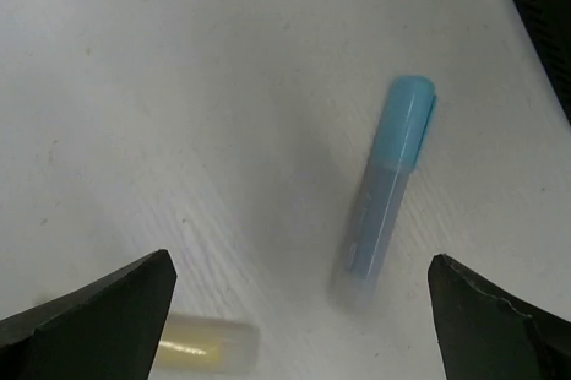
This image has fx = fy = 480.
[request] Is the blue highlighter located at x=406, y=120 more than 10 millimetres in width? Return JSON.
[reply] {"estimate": true}
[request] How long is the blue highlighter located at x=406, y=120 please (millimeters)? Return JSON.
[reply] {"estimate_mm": 118}
